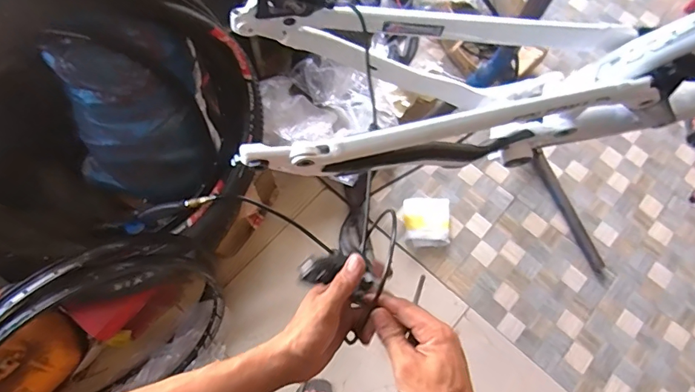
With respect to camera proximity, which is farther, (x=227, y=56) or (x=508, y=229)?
(x=508, y=229)

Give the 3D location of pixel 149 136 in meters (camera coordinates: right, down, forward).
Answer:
(-0.461, -0.138, 1.068)

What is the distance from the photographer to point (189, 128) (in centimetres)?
109.3

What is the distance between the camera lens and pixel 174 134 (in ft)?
3.575

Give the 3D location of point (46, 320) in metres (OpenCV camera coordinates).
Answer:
(-0.691, 0.286, 1.051)

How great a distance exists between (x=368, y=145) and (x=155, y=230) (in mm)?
831

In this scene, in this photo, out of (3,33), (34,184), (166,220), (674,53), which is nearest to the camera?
(674,53)

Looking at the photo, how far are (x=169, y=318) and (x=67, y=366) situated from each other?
283 mm

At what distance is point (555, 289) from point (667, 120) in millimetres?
888

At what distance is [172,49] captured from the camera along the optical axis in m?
0.998

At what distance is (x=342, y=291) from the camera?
432 millimetres

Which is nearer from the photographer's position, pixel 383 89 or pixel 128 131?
pixel 128 131

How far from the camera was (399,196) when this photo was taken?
152.4cm

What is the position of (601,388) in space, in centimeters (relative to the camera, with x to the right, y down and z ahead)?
(73.6, 55.8, 132.4)

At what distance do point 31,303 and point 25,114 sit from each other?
0.502 meters

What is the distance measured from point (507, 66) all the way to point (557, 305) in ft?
2.583

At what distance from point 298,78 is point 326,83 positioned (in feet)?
0.317

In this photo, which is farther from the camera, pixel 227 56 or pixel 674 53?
pixel 227 56

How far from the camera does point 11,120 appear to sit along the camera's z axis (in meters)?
1.034

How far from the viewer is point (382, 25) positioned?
1.776 feet

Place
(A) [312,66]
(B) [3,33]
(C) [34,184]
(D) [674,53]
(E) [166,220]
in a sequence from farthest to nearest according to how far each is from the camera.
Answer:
(A) [312,66], (E) [166,220], (C) [34,184], (B) [3,33], (D) [674,53]

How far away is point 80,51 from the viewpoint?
89.0 centimetres

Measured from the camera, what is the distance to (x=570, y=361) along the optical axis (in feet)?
4.449
